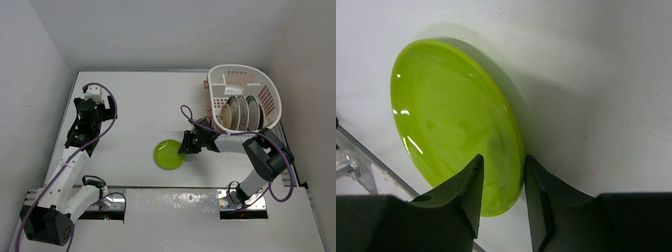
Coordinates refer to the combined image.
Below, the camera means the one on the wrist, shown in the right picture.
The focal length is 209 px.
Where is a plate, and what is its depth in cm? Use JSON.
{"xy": [452, 116], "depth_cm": 17.7}
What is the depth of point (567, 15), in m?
0.10
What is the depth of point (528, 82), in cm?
12.9
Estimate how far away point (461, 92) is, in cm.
15.8
